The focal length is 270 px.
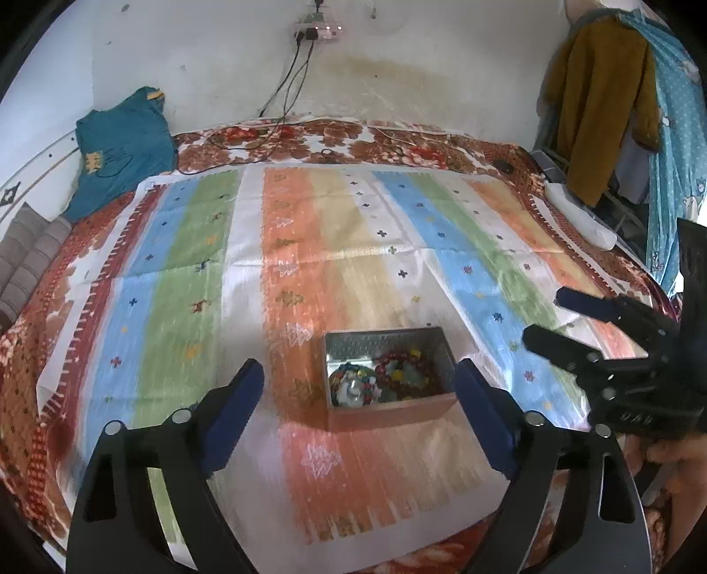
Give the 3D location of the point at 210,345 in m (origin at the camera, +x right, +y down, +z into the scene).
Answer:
(-0.191, 0.070, 0.308)

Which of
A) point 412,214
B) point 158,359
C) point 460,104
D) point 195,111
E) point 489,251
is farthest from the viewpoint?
point 460,104

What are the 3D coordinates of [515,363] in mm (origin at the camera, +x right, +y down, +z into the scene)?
(243, 110, 358)

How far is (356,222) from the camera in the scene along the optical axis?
1.788 ft

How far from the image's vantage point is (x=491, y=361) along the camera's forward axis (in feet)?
1.14

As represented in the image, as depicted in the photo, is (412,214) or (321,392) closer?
(321,392)

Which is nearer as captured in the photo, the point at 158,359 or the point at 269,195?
the point at 158,359

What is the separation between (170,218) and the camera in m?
0.49

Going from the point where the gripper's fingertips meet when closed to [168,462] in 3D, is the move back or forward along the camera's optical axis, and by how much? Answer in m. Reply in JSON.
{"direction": "back", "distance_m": 0.082}

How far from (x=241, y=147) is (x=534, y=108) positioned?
4.485 feet

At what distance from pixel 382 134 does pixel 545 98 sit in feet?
3.01

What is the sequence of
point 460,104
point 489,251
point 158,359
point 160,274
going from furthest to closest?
point 460,104 → point 489,251 → point 160,274 → point 158,359

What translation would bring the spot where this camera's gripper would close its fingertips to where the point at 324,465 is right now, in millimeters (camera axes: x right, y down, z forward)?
(-35, 143, 105)

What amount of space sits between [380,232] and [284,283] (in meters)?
0.23

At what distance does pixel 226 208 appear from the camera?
0.52 metres

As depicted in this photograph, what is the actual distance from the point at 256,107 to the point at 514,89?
1160 millimetres

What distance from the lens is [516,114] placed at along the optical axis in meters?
0.96

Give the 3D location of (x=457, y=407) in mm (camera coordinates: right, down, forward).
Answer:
(122, 143, 298)

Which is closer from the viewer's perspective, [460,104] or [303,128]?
[303,128]

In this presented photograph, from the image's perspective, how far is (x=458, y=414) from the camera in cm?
29.1

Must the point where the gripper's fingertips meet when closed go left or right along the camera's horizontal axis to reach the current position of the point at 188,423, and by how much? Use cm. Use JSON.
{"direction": "left", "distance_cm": 5.3}

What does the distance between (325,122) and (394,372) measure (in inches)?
37.02

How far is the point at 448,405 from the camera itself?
260 mm

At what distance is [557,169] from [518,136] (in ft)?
0.88

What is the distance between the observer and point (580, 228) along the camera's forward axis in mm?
761

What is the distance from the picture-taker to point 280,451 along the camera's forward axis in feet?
0.77

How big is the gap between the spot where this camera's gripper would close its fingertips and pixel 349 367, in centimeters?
19.7
